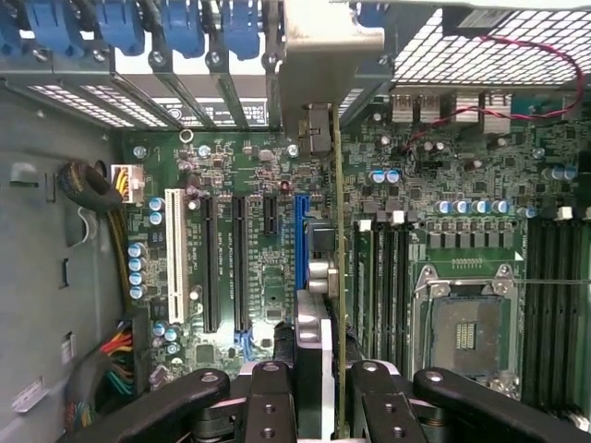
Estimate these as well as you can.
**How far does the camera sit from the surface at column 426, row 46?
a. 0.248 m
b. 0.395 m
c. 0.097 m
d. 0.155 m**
d

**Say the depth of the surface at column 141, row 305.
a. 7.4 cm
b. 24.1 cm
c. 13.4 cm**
b

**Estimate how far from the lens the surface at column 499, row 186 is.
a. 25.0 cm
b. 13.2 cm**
a

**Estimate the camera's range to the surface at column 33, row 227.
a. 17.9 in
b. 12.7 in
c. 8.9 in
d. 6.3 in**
d

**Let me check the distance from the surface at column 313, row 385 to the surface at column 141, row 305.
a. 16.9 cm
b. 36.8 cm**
a

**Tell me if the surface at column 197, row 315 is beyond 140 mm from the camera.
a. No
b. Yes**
b

